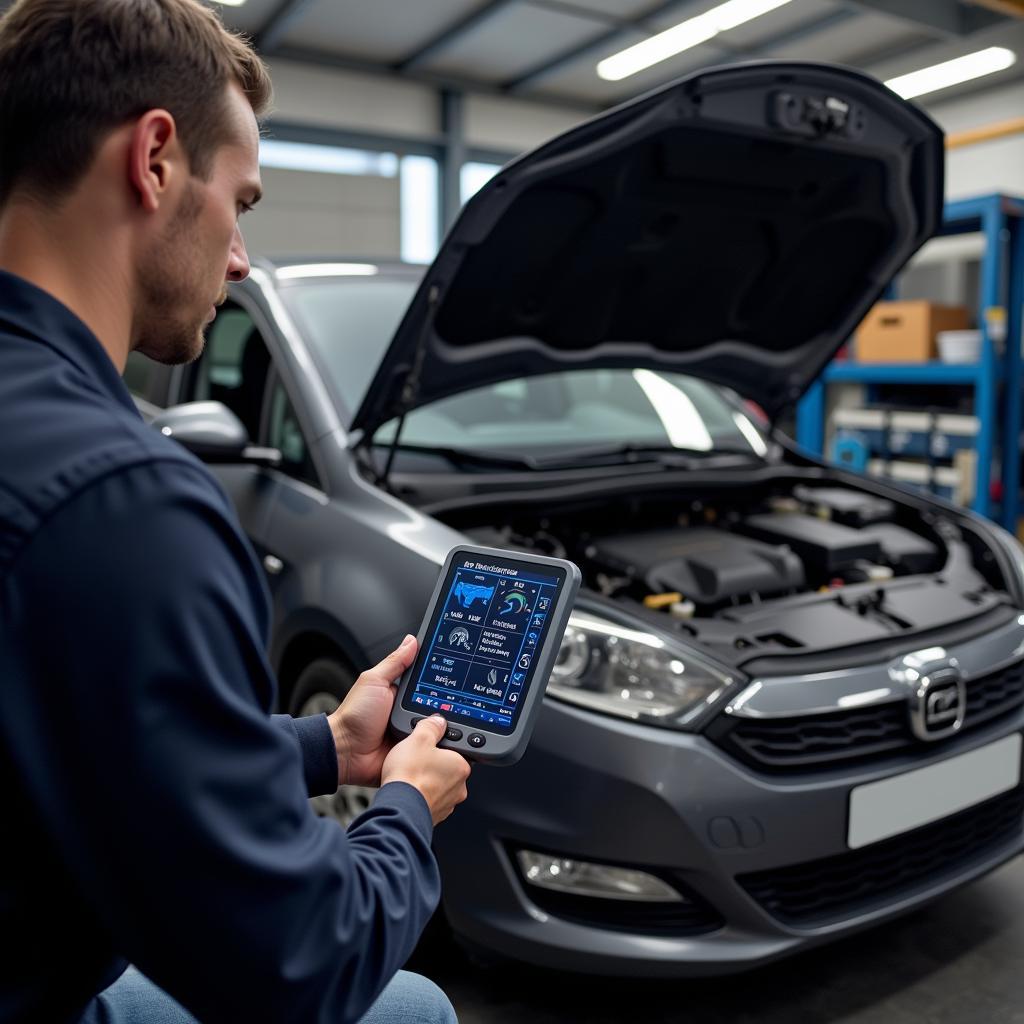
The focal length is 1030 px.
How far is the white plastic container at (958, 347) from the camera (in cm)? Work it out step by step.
Edge pixels: (936, 345), (981, 345)
Actual size ≈ 23.6 cm
Apparent size = 981 − 936 = 45 px
Depth = focal length × actual size ÷ apparent size = 1030 × 23.6 ÷ 45 = 540.2 cm
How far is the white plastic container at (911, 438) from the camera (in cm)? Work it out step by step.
Edge pixels: (911, 411), (911, 458)
Actual size ≈ 25.7 cm
Apparent size = 458 − 411 = 47 px
Depth = focal length × actual size ÷ apparent size = 1030 × 25.7 ÷ 47 = 563.2 cm
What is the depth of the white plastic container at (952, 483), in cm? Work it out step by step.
Edge pixels: (953, 467), (953, 503)
Actual size ≈ 19.4 cm
Apparent size = 503 − 467 = 36 px
Depth = focal length × actual size ÷ apparent size = 1030 × 19.4 ÷ 36 = 555.1 cm
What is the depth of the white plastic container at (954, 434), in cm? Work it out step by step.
Edge pixels: (931, 437), (977, 437)
Actual size ≈ 24.5 cm
Apparent size = 977 − 931 = 46 px
Depth = focal length × actual size ÷ apparent size = 1030 × 24.5 ÷ 46 = 548.6 cm
